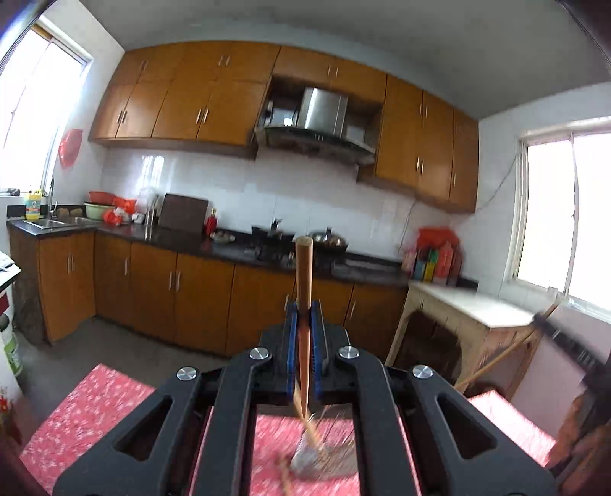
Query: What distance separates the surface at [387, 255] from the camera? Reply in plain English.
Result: The surface at [387, 255] has a depth from the camera of 2.06m.
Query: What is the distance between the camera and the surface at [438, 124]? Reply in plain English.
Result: The range from the camera to the surface at [438, 124] is 1.59m.
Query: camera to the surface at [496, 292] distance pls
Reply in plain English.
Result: The z-distance from the camera to the surface at [496, 292] is 1.37m.
